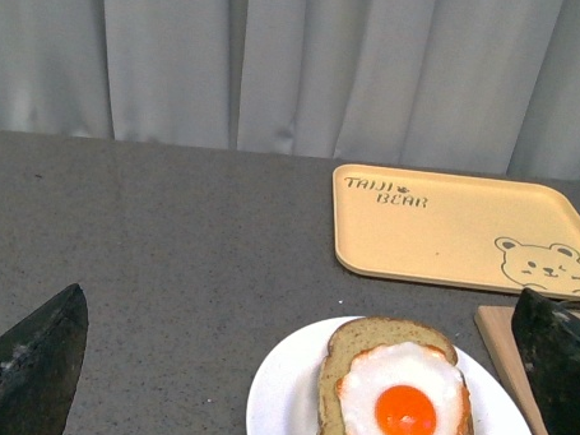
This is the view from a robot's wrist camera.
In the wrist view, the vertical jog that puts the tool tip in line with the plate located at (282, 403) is 9.4 inches down.
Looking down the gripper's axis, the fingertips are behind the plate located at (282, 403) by 6.7 inches.
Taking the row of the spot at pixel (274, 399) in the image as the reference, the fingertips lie above it.
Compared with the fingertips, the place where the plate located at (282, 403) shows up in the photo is lower.
